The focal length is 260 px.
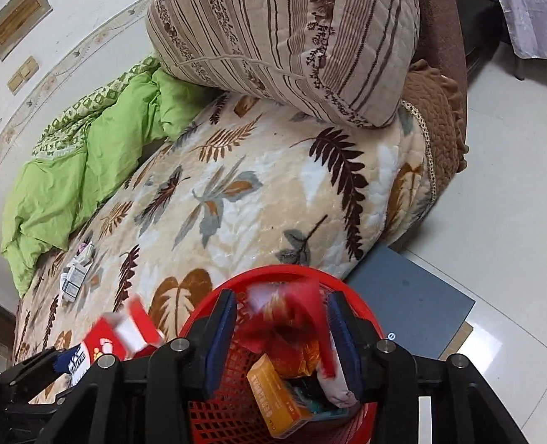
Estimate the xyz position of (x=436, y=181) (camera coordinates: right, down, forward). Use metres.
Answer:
(0.293, -0.075, 0.391)

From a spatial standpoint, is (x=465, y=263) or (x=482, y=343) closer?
(x=482, y=343)

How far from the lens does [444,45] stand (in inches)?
13.49

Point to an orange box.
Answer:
(277, 399)

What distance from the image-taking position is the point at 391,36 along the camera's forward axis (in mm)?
199

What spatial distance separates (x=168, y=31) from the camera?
0.48 meters

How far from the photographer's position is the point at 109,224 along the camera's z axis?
1.861 ft

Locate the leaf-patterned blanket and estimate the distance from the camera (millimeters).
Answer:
[244,199], 342 millimeters

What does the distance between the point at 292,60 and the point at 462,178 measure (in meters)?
0.69

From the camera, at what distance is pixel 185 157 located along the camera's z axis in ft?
1.81

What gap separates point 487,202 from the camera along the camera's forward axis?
56.0 centimetres

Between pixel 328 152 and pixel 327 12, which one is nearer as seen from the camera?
pixel 327 12

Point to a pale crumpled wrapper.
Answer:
(338, 389)

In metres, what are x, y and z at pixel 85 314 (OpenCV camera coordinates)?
(-0.366, 0.176, 0.374)

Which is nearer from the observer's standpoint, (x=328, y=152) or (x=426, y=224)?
(x=328, y=152)

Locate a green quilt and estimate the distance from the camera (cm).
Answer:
[89, 166], 68.6 cm

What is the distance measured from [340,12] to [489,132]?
93.1 centimetres

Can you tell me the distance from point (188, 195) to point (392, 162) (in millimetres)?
328

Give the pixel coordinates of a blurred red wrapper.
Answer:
[286,316]

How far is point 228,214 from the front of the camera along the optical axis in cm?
33.9

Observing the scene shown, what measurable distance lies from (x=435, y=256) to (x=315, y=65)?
56.1 centimetres

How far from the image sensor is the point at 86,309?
383 millimetres
